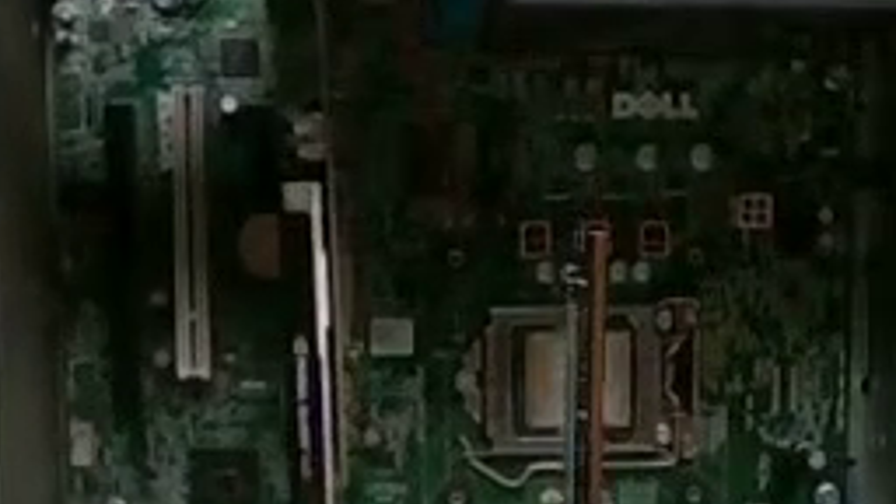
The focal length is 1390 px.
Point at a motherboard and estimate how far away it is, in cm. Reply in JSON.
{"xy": [330, 215], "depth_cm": 35.2}
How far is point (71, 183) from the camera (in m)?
0.41
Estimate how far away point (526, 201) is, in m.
0.43
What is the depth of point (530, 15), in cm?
28.4
